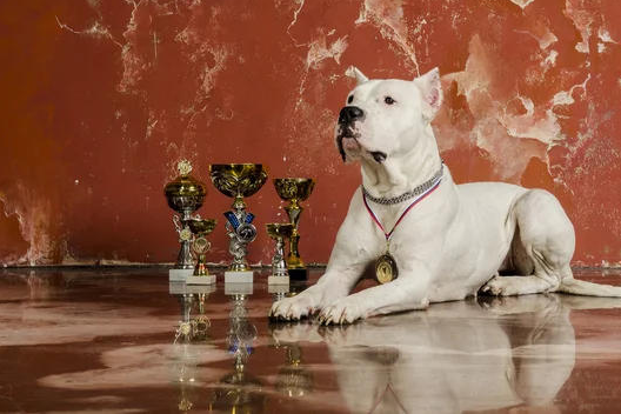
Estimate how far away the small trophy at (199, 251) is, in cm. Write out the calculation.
Edge pixels: (201, 218), (201, 284)
Physical size: about 34.9 cm
Apparent size = 284 - 218 = 66 px
Focal length: about 950 px
Depth = focal length * physical size / apparent size = 950 * 34.9 / 66 = 502.3 cm
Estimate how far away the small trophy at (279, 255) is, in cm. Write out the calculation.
Edge pixels: (279, 222), (279, 285)
Physical size: about 33.5 cm
Apparent size = 285 - 222 = 63 px
Depth = focal length * physical size / apparent size = 950 * 33.5 / 63 = 505.2 cm
